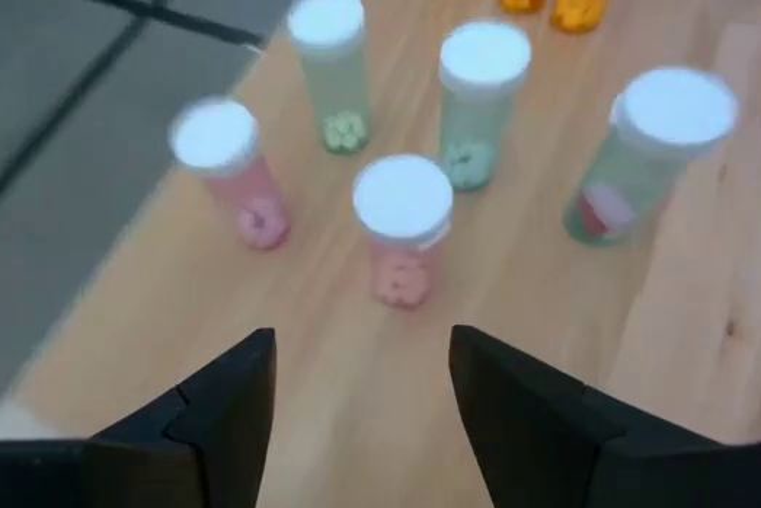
(1) In 3D, how far are the fingertips from the white cap @ 486,45?
1) 2.7 inches 2) 1.8 inches 3) 5.8 inches 4) 3.9 inches
Solution: 4
(2) gripper has to go left to reach the pink medicine bottle @ 403,189?
1) Yes 2) No
Solution: 2
(3) Along the direction of approach, how far does the pink medicine bottle @ 403,189 lie ahead of the tips?
1) 1.8 inches 2) 1.1 inches
Solution: 2
(4) For the pink medicine bottle @ 403,189, give the up-or-down offset from the gripper's boresight in the wrist image.
1) down 1.2 inches 2) up 1.2 inches
Solution: 2
